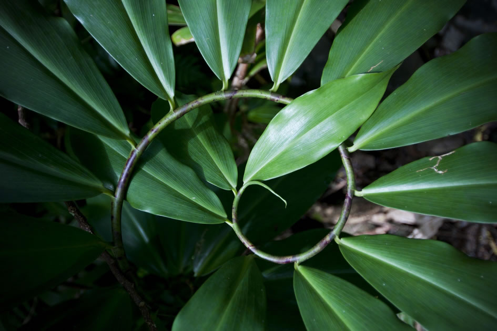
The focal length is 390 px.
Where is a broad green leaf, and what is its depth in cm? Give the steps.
Location: (151, 179)
Edges: (70, 138), (224, 217)
Span in the image = sqrt((224 - 70)**2 + (217 - 138)**2) = 173 px
True span ~ 20.0 cm
Depth = focal length * true span / span in the image = 390 * 20.0 / 173 = 45.1 cm
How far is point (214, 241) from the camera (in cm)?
61.0
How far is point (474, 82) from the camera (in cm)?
41.4
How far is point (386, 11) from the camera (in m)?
0.43
